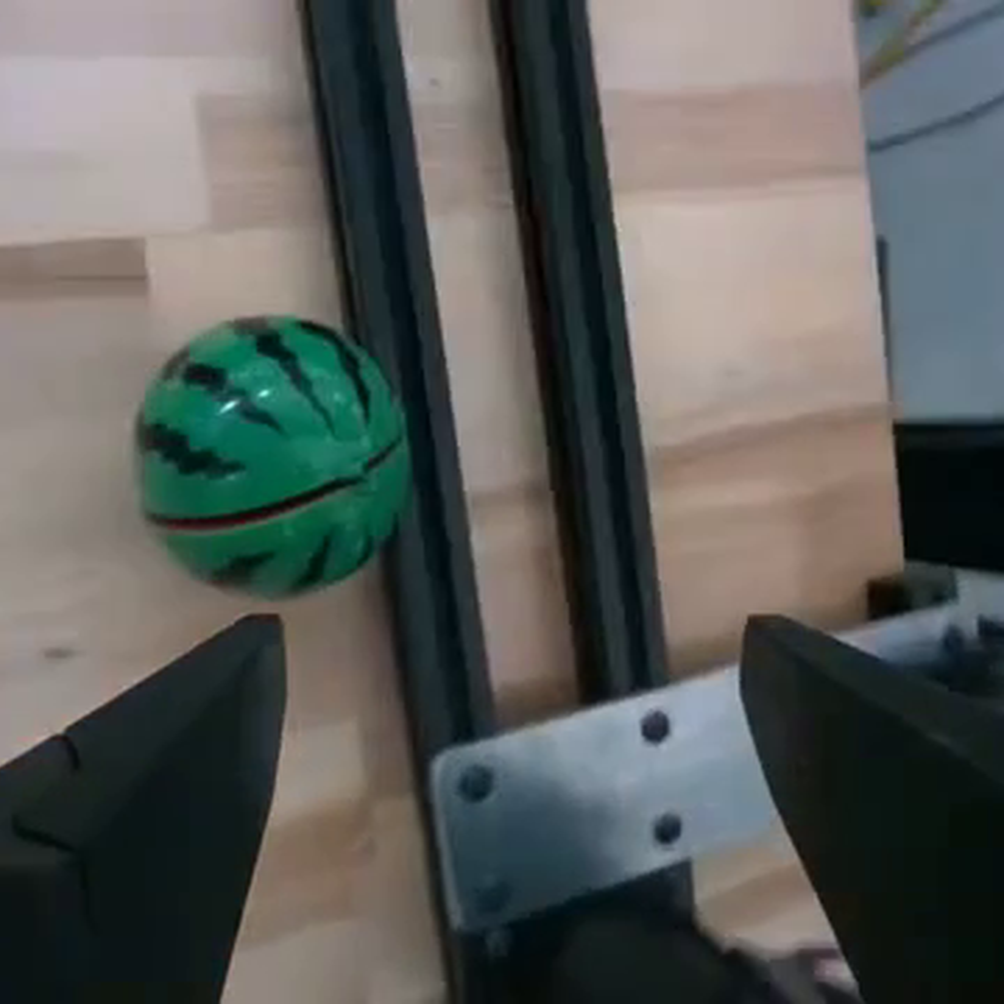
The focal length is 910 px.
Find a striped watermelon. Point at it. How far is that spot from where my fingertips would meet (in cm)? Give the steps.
Where the fingertips would meet: pixel (542, 657), depth ≈ 10.9 cm
Striped watermelon: pixel (269, 428), depth ≈ 18.4 cm
Ahead = object depth - fingertip depth = 18.4 - 10.9 = 7.5 cm
Right of the fingertips ≈ -4.8 cm
Down from the fingertips ≈ -3.3 cm
Total distance = √(ahead² + right² + down²) = √(7.5² + (-4.8)² + (-3.3)²) = 9.5 cm
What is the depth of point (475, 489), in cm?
25.9
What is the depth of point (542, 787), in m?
0.244
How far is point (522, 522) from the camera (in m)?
0.265
